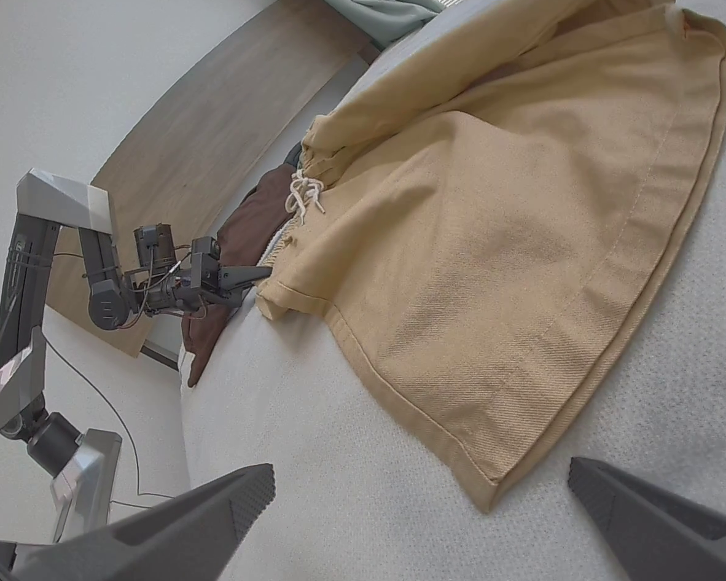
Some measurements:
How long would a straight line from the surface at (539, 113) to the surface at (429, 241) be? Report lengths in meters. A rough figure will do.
0.10 meters
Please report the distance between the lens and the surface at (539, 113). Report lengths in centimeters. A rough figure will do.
15 centimeters
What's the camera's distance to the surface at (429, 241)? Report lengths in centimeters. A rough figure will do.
17 centimeters
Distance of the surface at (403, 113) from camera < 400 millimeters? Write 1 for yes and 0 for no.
1
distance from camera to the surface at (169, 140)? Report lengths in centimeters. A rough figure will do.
89 centimeters
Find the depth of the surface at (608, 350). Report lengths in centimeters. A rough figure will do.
7 centimeters
